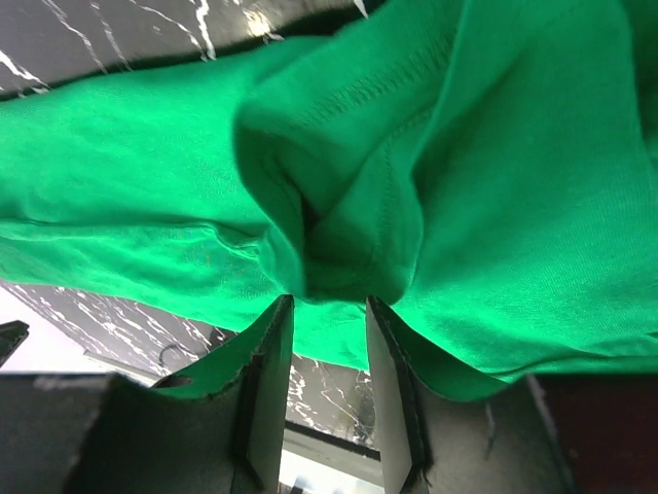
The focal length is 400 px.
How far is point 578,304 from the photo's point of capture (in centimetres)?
13.8

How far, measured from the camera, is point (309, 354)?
0.249 m

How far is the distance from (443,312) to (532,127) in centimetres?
8.0

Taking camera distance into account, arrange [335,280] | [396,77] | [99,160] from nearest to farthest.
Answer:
1. [396,77]
2. [335,280]
3. [99,160]

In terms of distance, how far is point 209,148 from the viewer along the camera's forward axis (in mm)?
177

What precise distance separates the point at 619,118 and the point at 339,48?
7.3 centimetres

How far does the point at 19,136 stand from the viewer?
0.236 m

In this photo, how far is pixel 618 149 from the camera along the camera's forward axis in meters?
0.098

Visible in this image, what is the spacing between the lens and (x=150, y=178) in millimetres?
215

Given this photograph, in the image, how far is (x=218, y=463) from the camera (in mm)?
61

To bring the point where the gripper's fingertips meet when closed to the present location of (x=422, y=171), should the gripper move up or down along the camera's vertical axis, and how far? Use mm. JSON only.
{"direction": "up", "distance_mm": 45}

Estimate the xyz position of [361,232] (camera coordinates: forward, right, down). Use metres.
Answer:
(0.160, 0.011, -0.008)

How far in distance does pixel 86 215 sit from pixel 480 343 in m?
0.256

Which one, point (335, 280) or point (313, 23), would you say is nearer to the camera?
point (313, 23)

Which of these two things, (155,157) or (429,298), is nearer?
(429,298)

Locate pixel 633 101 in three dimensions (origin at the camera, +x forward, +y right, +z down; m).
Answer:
(0.091, 0.069, -0.034)

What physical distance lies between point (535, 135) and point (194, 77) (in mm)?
119

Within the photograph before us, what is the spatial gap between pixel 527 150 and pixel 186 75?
12.3cm

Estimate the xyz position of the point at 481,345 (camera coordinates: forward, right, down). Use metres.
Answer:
(0.169, 0.062, 0.039)

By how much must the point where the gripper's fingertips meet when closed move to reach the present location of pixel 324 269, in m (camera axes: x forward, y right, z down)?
(0.028, -0.002, -0.012)

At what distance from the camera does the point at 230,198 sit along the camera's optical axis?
198 mm

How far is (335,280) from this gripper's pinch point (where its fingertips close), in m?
0.027

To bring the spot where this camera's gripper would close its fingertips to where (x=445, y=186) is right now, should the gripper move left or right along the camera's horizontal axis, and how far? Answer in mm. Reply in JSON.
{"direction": "right", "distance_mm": 37}

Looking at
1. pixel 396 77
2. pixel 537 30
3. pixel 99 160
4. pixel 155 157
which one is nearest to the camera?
pixel 537 30

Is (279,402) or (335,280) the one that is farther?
(335,280)

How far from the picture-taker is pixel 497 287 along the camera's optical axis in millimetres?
140

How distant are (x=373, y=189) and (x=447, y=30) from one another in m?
0.057
